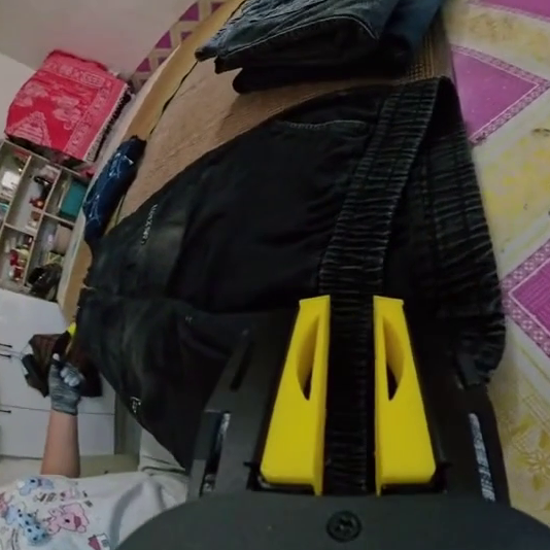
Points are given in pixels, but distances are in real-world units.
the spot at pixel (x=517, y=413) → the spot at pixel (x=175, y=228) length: 53.4 cm
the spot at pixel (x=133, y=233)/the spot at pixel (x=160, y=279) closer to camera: the spot at pixel (x=160, y=279)
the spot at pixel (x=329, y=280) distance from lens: 21.7 cm
